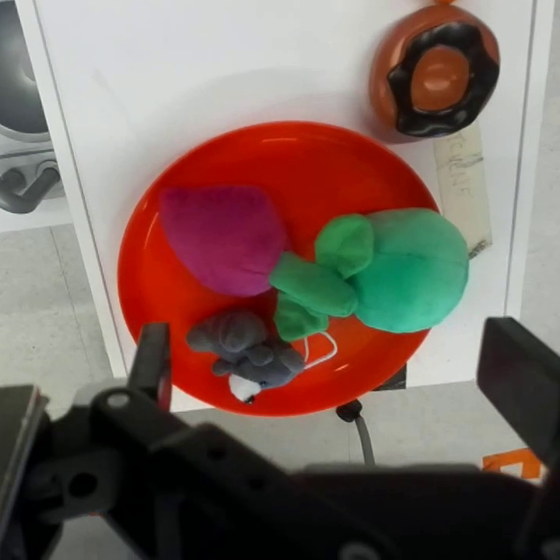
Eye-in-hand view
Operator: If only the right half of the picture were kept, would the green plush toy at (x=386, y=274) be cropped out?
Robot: no
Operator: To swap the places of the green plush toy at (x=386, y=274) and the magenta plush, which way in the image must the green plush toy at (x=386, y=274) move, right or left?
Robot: left
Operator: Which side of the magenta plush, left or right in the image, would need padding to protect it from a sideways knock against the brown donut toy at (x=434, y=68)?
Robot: right
